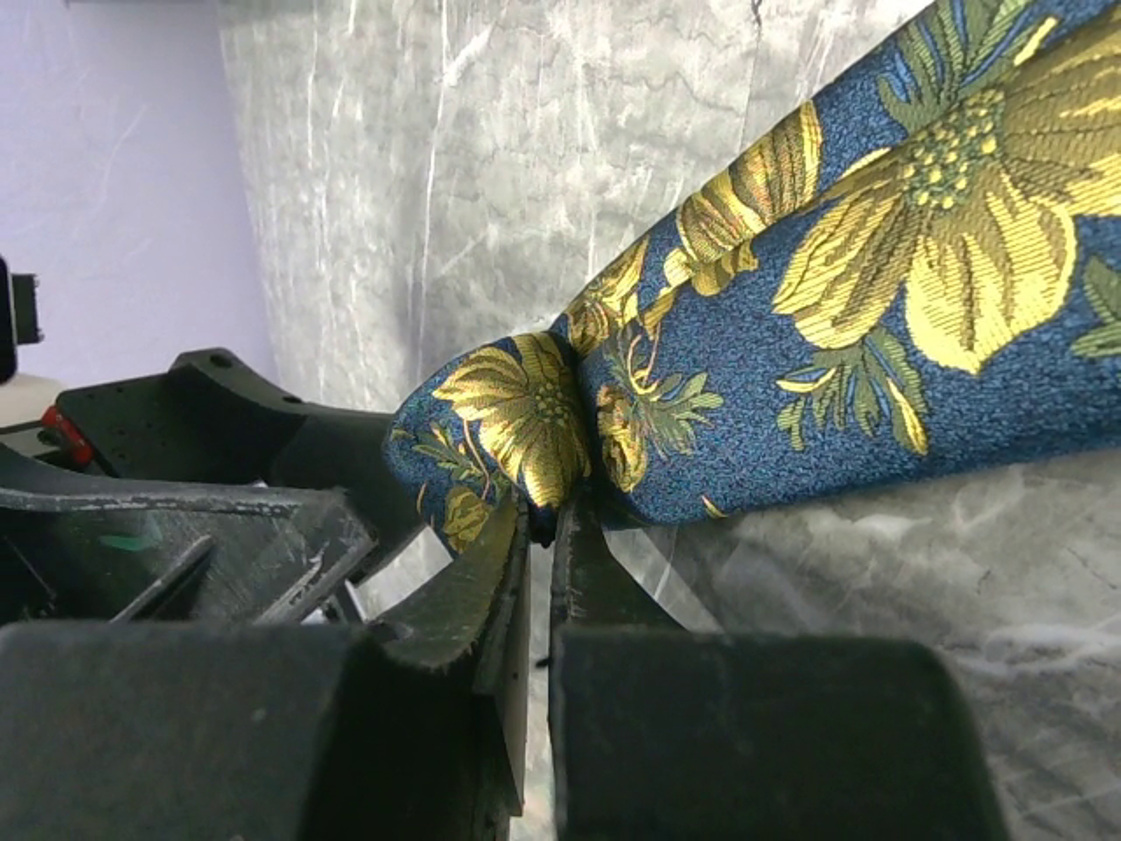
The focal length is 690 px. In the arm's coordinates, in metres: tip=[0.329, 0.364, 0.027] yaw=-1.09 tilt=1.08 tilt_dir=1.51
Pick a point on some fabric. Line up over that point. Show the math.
Fabric: pixel (881, 305)
Going straight down, the gripper lands at: (614, 483)
Gap right in the picture ≈ 0.068 m
Gap up in the picture ≈ 0.057 m
Picture right, in the arm's axes = (cos(yaw), sin(yaw)) = (cos(-1.09), sin(-1.09)) = (0.462, -0.887)
Picture up, in the arm's axes = (-sin(yaw), cos(yaw)) = (0.887, 0.462)
Move = gap right * picture right + gap up * picture up = 0.068 * (0.462, -0.887) + 0.057 * (0.887, 0.462) = (0.082, -0.034) m
Goal = tip + move = (0.329, 0.364) + (0.082, -0.034) = (0.411, 0.330) m
Distance to move = sqrt(0.082^2 + (-0.034)^2) = 0.089 m
Lined up before the move (within 0.02 m)? 0.089 >= 0.02, so no
